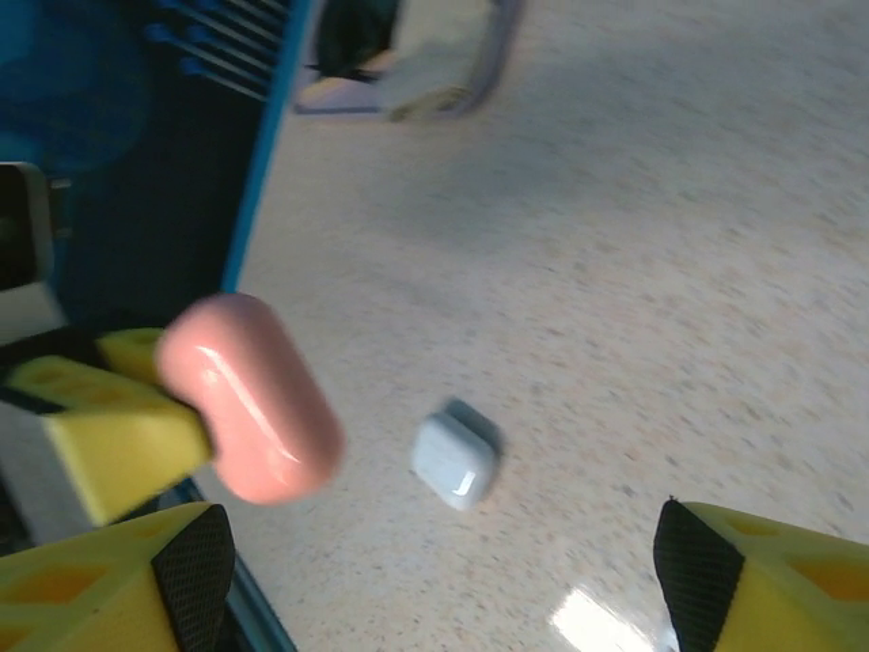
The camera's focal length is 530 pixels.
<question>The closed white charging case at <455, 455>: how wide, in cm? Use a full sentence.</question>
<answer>The width across the closed white charging case at <455, 455> works out to 5.6 centimeters.</answer>
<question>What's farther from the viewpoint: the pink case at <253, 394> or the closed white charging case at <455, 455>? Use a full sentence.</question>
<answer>Seen from the camera, of the pink case at <253, 394> and the closed white charging case at <455, 455> the further one is the closed white charging case.</answer>
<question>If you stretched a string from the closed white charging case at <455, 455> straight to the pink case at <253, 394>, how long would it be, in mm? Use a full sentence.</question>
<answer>A string stretched from the closed white charging case at <455, 455> to the pink case at <253, 394> would measure 193 millimeters.</answer>
